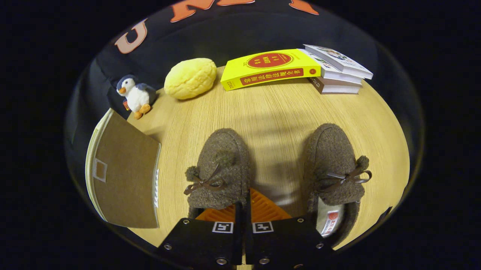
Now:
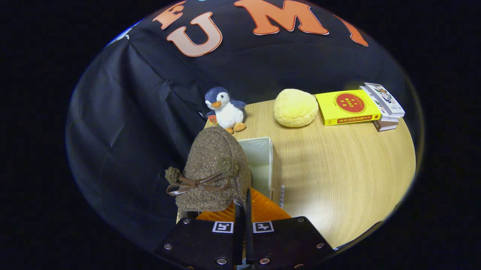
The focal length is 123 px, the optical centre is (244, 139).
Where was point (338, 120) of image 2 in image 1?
[242, 79]
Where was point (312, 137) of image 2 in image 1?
[203, 107]
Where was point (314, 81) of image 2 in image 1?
[233, 49]
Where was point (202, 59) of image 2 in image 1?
[134, 53]
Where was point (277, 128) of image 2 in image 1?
[174, 103]
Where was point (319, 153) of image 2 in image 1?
[205, 125]
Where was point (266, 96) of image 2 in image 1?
hidden
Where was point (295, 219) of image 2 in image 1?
on the gripper
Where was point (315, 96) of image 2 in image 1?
[228, 63]
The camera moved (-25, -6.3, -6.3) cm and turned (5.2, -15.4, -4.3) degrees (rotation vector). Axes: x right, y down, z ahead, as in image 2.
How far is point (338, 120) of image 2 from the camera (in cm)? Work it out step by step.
Same point in image 1: (242, 79)
Lens distortion: too large to triangulate
Estimated depth ≈ 33.9 cm
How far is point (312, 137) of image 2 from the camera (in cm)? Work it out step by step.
Same point in image 1: (203, 107)
Lens distortion: too large to triangulate
Estimated depth ≈ 38.0 cm
